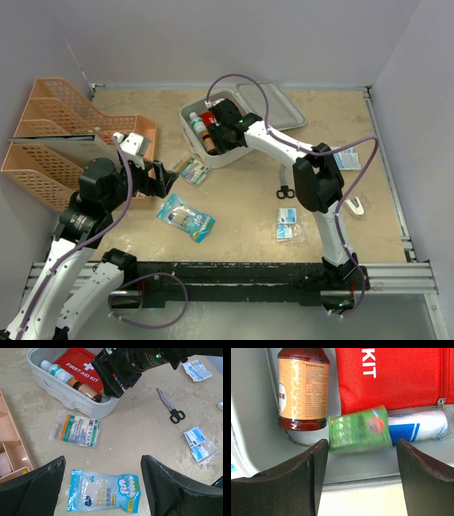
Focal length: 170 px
Input: Is the TCP nearer the brown bottle at (303,386) or the blurred green box at (359,428)?
Output: blurred green box
Input: At what distance from the camera does the white-and-blue roll at (418,426) appear? Use inches. Leave out the unit.
Output: 6.8
Input: Need the left-right offset of the white-and-blue roll at (418,426) wrt the fingertips. Use inches. Leave out the unit. Count right as positive.
Output: 2.2
